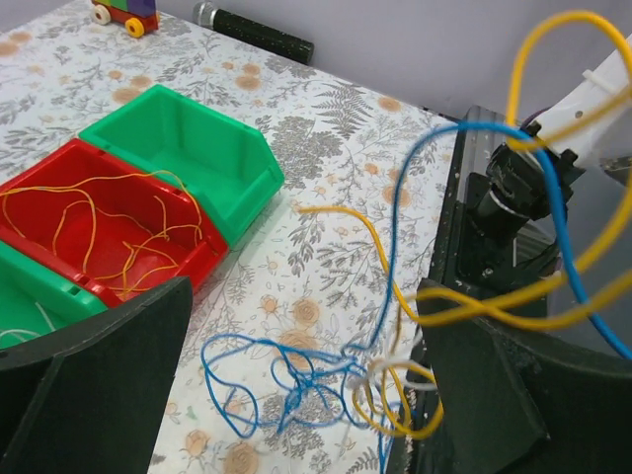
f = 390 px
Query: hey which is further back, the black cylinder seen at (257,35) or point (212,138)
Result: The black cylinder seen at (257,35)
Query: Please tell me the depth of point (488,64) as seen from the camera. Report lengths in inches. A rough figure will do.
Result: Around 26 in
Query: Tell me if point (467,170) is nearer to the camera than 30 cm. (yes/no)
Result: No
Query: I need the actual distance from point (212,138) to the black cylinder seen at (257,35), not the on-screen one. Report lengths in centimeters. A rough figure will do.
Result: Around 34 cm
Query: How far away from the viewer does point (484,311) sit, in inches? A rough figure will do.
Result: Around 4 in
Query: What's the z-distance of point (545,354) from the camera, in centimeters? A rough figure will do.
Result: Around 8 cm
